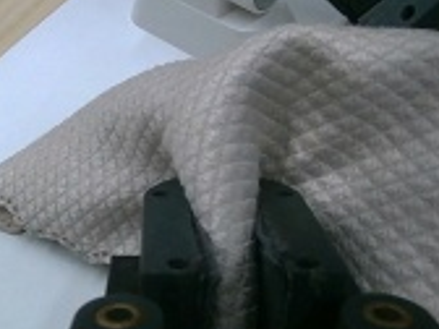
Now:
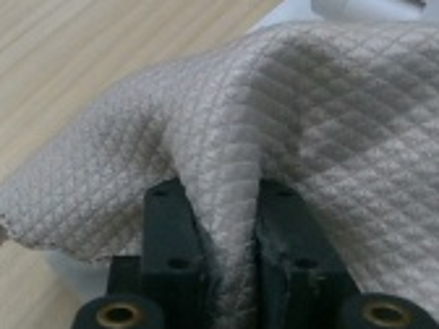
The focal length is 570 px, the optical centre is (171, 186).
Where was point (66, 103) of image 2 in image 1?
out of view
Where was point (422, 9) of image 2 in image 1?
out of view
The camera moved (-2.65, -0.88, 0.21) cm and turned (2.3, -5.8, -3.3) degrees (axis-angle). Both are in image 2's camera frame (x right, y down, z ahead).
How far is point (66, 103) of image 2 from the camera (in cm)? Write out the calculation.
Same point in image 1: out of view, so can't triangulate
Estimated depth: about 19.5 cm
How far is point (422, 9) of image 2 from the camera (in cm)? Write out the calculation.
Same point in image 1: out of view, so can't triangulate
Estimated depth: about 12.1 cm
